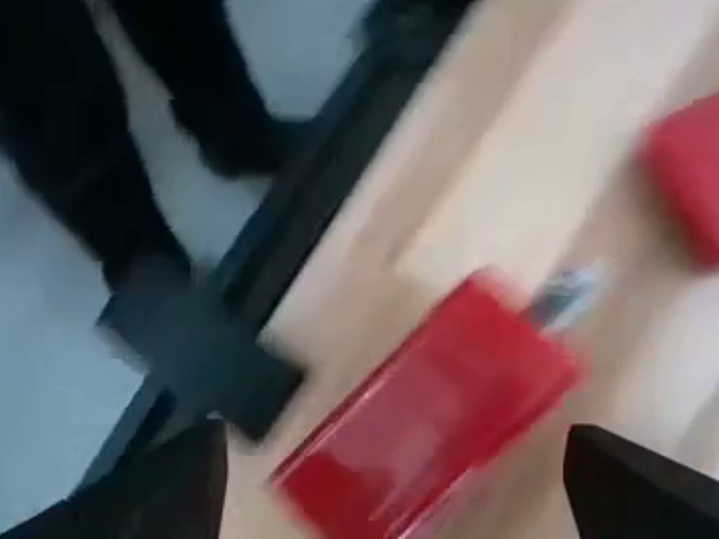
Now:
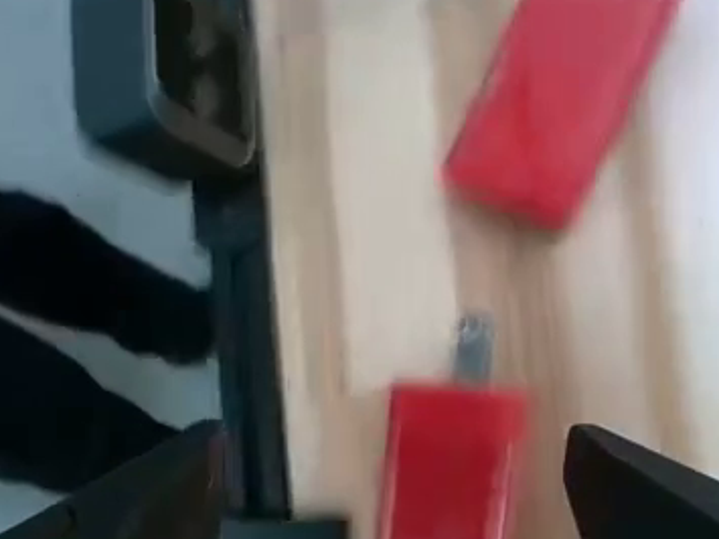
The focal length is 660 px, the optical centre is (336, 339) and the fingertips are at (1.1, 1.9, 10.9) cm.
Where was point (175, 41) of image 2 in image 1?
out of view
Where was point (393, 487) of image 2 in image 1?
[387, 377]
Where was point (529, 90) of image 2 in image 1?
out of view
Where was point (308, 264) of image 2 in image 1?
[449, 123]
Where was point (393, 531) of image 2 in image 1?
[358, 410]
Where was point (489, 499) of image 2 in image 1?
[481, 434]
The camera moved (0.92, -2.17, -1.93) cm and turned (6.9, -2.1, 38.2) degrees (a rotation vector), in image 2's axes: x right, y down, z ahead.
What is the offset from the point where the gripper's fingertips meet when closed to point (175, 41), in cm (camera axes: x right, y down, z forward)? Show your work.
Same point in image 1: out of view, so can't triangulate
Depth by eye: about 16.5 cm
Right of the camera = (x - centre x) * depth / focal length = (175 - 336) * 16.5 / 660 = -4.0 cm
Down from the camera = (y - centre y) * depth / focal length = (41 - 339) * 16.5 / 660 = -7.5 cm
From the fingertips = (right, down, depth) - fingertips = (-4.0, -7.5, 16.5) - (1.1, 1.9, 10.9) = (-5.1, -9.4, 5.6) cm
Would the fingertips close on that exact spot? no
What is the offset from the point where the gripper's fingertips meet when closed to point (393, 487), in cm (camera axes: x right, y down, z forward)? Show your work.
Same point in image 1: (387, 377)
Lens distortion: small
With the camera's turn undone = (387, 377) rotated by (-6.9, 2.1, -38.2) degrees = (449, 404)
Disparity in y = 404 - 487 = -83 px
Pixels from centre = 404 - 339 = 65 px
Depth = (focal length * move down - pixels from centre * move ahead) / disparity = (660 * (-2.17) - 65 * (-1.93)) / (-83) = (-1432.2 - (-125.45)) / (-83) = -1306.75 / (-83) = 15.7 cm
Right of the camera = (x - centre x) * depth / focal length = (393 - 336) * 15.7 / 660 = 1.4 cm
Down from the camera = (y - centre y) * depth / focal length = (487 - 339) * 15.7 / 660 = 3.5 cm
From the fingertips = (right, down, depth) - fingertips = (1.4, 3.5, 15.7) - (1.1, 1.9, 10.9) = (0.3, 1.6, 4.8) cm
Would the fingertips close on that exact spot? no
